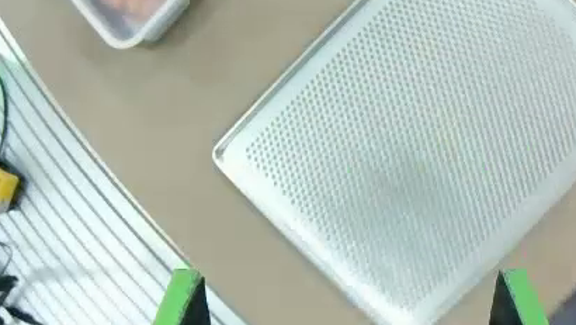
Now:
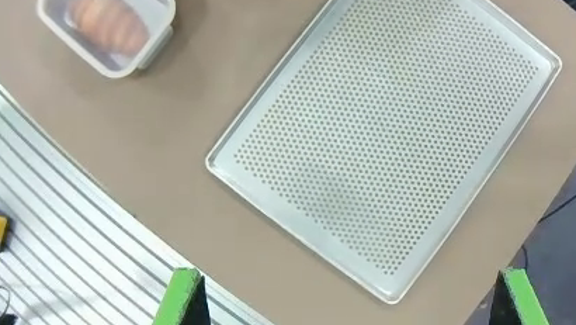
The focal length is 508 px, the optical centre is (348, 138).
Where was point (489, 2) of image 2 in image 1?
[571, 1]
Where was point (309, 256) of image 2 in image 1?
[317, 275]
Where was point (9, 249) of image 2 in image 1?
[19, 208]
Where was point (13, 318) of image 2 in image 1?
[15, 280]
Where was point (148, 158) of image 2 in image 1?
[153, 138]
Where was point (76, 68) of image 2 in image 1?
[90, 30]
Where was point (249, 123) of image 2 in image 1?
[267, 113]
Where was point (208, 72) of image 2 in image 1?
[229, 49]
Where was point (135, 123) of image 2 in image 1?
[144, 98]
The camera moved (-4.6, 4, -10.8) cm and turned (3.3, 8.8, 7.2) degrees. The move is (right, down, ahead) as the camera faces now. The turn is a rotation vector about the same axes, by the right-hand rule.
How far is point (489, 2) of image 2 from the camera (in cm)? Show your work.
Same point in image 1: (571, 1)
Lens distortion: too large to triangulate
Estimated depth ~ 65.9 cm
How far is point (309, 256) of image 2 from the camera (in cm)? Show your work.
Same point in image 1: (317, 275)
Lens distortion: small
Without the rotation = (317, 275) rotated by (-3.3, -8.8, -7.2) degrees = (256, 318)
Disparity in y = 318 - 256 = 62 px
Pixels from centre = 318 - 138 = 180 px
Depth = (focal length * move down - pixels from centre * move ahead) / disparity = (508 * 4 - 180 * (-10.8)) / 62 = (2032 - (-1944)) / 62 = 3976 / 62 = 64.1 cm
